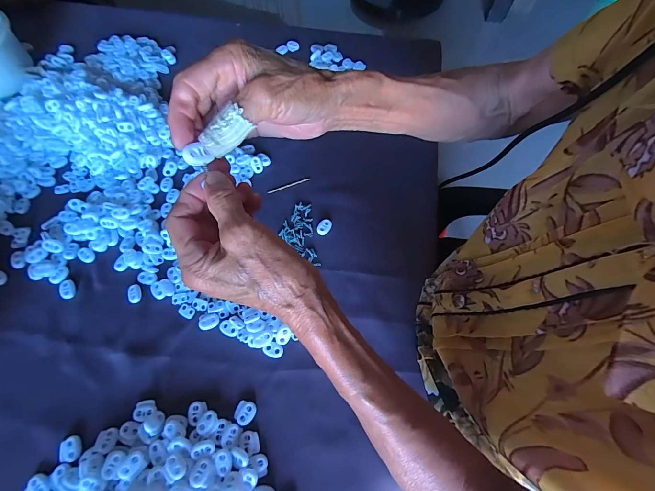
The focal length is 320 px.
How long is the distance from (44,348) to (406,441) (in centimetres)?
38.2

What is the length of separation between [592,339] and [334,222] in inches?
11.54

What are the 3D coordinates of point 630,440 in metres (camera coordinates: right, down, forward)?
(0.138, 0.089, 0.148)

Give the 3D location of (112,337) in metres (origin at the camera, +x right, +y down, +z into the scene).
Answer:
(-0.237, 0.101, 0.359)

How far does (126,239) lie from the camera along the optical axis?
15.92 inches

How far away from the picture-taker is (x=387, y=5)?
4.814ft

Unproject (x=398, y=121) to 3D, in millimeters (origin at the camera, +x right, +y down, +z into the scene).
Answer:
(65, -114, 297)

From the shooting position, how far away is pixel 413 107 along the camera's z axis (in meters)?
0.296

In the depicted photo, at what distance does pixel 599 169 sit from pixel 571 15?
246.3 centimetres

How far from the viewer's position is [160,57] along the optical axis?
0.539m

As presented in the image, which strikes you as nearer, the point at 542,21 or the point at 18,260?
the point at 18,260

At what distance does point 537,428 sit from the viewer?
193mm

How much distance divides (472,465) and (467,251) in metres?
0.186

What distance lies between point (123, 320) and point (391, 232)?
339mm

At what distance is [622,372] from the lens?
0.466ft

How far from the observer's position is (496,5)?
1326mm

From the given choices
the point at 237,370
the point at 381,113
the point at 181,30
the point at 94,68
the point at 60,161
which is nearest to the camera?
the point at 381,113

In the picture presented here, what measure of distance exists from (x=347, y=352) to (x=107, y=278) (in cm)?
32.7

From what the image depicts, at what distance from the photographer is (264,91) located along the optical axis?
206mm

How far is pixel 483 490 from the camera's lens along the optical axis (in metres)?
0.206

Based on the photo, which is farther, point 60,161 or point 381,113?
point 60,161

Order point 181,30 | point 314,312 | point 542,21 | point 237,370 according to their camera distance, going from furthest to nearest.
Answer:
point 542,21 > point 181,30 > point 237,370 > point 314,312

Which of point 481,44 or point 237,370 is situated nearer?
point 237,370
